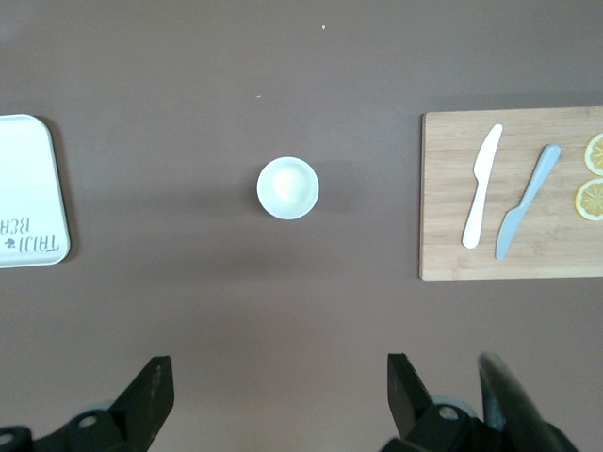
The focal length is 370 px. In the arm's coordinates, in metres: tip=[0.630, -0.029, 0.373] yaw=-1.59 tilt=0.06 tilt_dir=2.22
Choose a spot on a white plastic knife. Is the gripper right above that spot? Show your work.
White plastic knife: at (482, 169)
Spot straight below the gripper: (306, 228)
Offset right in the image ≈ 0.244 m
Offset up in the image ≈ 0.085 m
Image right, in the arm's axes = (cos(yaw), sin(yaw)) = (cos(-1.59), sin(-1.59)) = (-0.019, -1.000)
Image up, in the arm's axes = (-sin(yaw), cos(yaw)) = (1.000, -0.019)
Move = offset right × image right + offset up × image up = 0.244 × (-0.019, -1.000) + 0.085 × (1.000, -0.019) = (0.080, -0.246) m
Goal = tip + move = (0.630, -0.029) + (0.080, -0.246) = (0.710, -0.275) m
Length of the move = √(0.080² + (-0.246)²) = 0.259 m
Lined up (within 0.02 m)? 0.259 ≥ 0.02, so no
